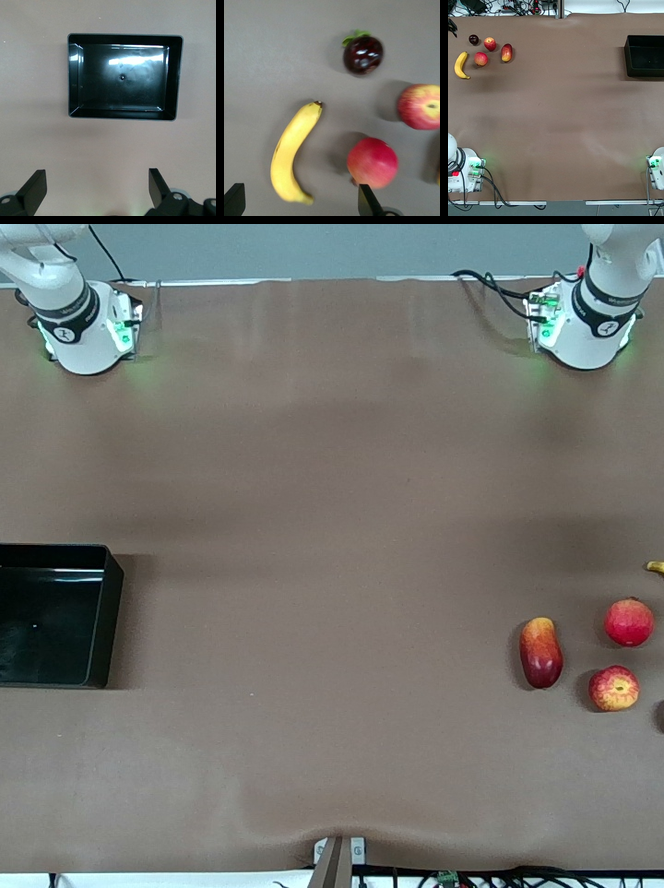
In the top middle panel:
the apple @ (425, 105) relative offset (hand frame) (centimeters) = right by 17, then up by 7, then forward by 12
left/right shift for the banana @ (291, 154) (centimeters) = left by 3
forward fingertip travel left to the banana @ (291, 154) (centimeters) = 16
